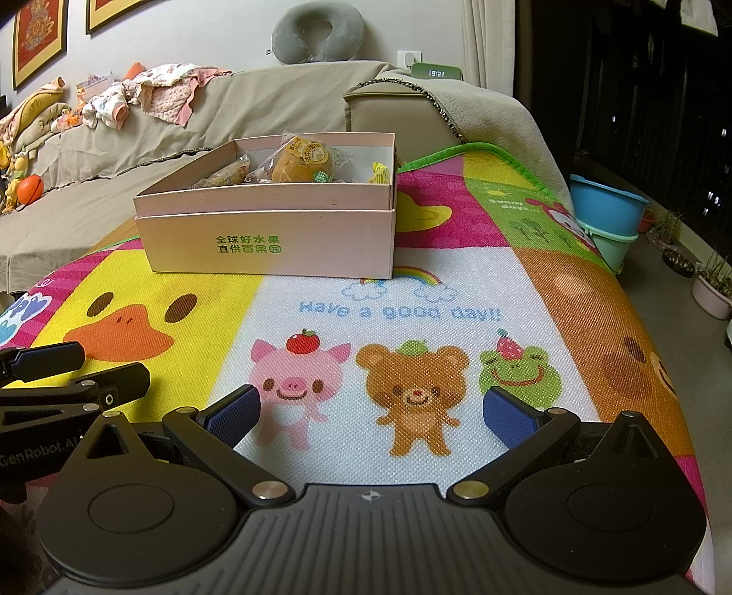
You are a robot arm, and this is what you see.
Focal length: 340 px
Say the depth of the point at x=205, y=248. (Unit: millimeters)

226 millimeters

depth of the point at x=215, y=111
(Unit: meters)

0.916 meters

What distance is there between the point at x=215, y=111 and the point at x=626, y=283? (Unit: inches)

68.9 inches

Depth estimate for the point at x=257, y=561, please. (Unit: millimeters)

37 millimeters

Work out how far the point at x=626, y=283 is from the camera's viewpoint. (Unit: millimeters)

1189 millimeters

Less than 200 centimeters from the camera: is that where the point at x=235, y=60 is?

Yes

